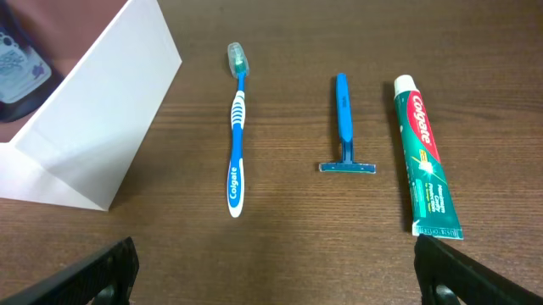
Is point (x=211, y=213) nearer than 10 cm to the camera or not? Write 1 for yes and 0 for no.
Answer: 0
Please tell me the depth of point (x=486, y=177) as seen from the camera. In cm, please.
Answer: ~21.1 cm
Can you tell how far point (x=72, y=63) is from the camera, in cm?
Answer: ~34.1 cm
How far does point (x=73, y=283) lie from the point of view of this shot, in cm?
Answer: ~6.6 cm
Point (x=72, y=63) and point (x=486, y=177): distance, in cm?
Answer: ~45.3 cm
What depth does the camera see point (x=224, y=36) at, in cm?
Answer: ~35.1 cm
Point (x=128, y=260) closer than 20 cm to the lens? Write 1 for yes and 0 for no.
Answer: 1
